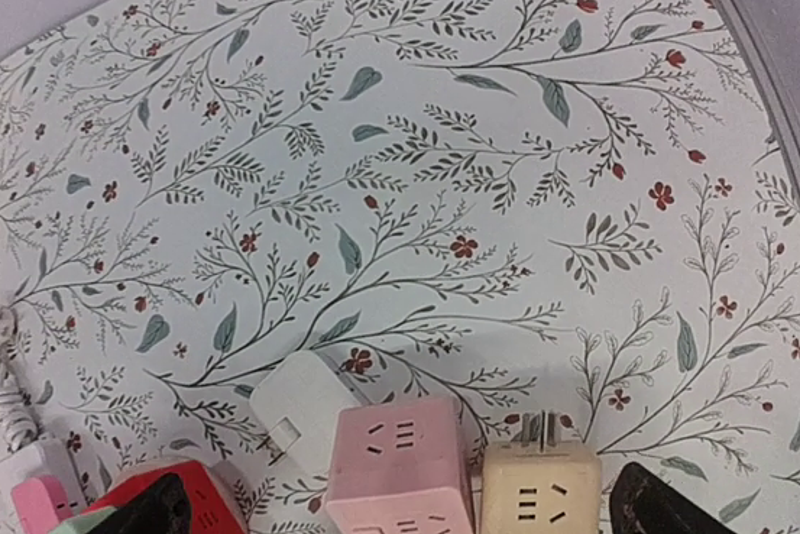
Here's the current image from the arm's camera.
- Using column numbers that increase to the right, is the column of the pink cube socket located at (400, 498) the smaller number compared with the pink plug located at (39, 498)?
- No
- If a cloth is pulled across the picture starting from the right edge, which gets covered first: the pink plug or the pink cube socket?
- The pink cube socket
